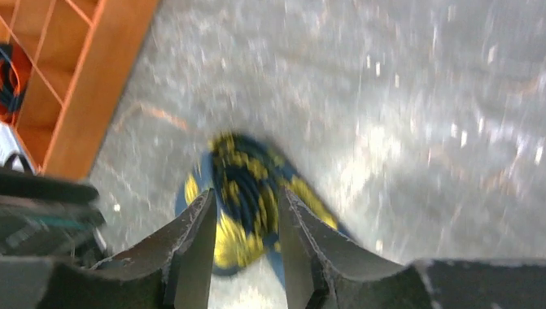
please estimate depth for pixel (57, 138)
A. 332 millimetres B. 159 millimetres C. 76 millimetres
A
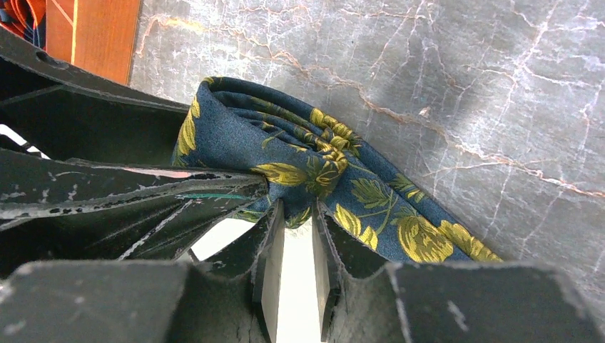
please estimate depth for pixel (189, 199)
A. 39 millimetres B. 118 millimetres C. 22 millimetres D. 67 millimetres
B
